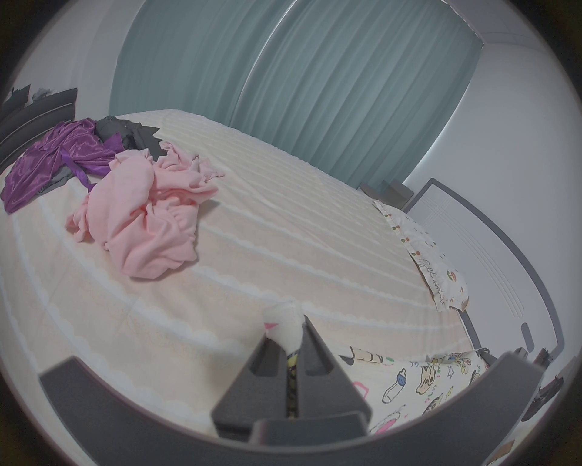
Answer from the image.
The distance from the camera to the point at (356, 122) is 1.035 m.
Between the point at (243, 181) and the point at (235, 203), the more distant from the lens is the point at (243, 181).
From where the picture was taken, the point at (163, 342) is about 0.107 m away.
